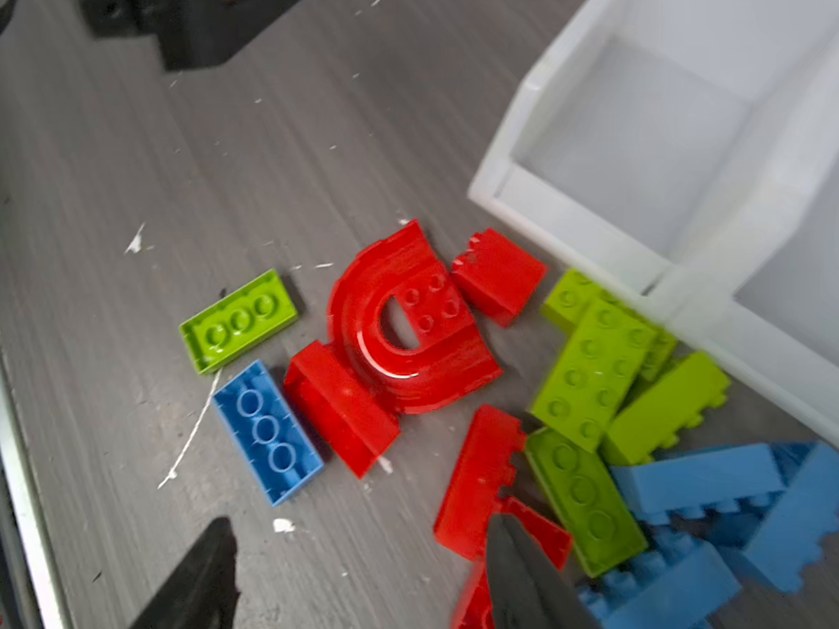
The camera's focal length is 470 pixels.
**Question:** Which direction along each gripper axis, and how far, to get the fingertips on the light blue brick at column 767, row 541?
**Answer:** Travel 17.7 cm to the right, 10.4 cm down and 6.9 cm forward.

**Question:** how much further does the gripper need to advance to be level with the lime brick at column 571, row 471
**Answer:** I'd say 10.8 cm.

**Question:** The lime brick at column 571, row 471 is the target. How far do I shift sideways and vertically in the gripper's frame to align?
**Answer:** To line the gripper up with the lime brick at column 571, row 471 in its own frame, it should move 10.6 cm to the right and 10.7 cm down.

